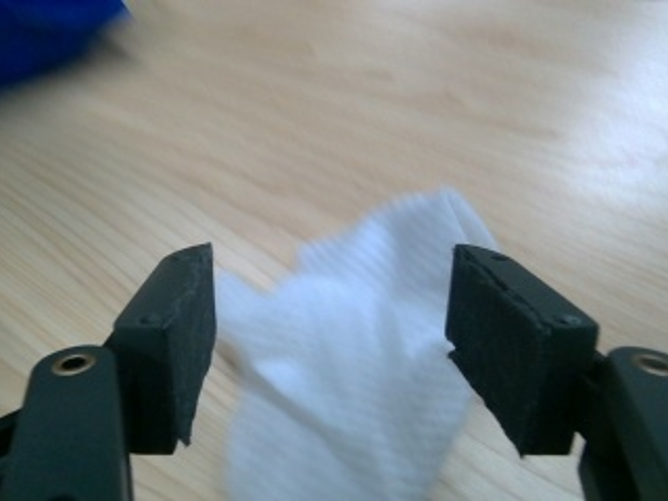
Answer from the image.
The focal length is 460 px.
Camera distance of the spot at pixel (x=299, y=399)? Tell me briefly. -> 14.7 cm or so.
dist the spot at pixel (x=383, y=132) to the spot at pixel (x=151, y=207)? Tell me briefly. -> About 11.2 cm, straight-line.
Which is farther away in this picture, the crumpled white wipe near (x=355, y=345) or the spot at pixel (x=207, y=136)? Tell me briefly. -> The spot at pixel (x=207, y=136) is further.
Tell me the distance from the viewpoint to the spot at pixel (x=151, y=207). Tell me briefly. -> It's 19.3 cm away.
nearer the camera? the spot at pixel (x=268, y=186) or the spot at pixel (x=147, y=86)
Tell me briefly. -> The spot at pixel (x=268, y=186).
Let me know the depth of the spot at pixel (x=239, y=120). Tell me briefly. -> Its depth is about 22.4 cm.
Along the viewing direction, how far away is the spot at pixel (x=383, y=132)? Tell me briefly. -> Around 21.8 cm.
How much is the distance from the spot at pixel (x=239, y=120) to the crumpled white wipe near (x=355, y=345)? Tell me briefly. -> About 13.1 cm.
